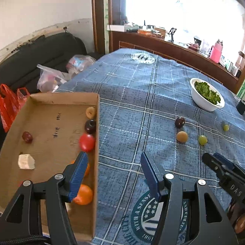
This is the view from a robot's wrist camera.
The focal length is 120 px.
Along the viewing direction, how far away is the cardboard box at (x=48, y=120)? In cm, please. ~24.1 cm
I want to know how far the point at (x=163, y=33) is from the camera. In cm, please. ~73.0 cm
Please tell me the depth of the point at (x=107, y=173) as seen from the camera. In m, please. ~0.196 m
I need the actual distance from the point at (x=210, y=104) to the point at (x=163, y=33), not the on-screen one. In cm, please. ~83.2 cm
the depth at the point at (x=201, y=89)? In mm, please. ~318 mm
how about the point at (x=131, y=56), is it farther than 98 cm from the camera no
